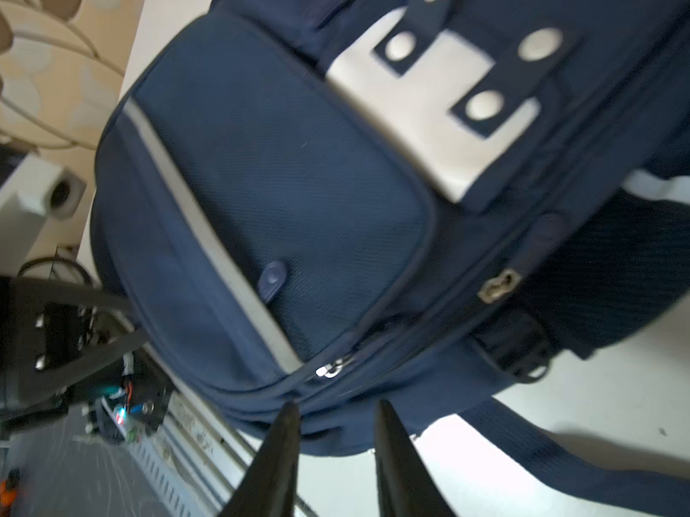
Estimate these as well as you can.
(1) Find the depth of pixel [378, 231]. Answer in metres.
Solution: Approx. 0.127 meters.
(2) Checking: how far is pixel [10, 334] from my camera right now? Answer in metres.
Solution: Approx. 0.160 meters.
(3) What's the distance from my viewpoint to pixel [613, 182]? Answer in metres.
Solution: Approx. 0.122 meters.
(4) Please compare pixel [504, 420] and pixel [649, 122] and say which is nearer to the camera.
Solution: Pixel [649, 122].
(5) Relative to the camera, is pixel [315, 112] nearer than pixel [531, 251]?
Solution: Nope.
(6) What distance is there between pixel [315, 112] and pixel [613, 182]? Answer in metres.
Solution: Approx. 0.136 meters.
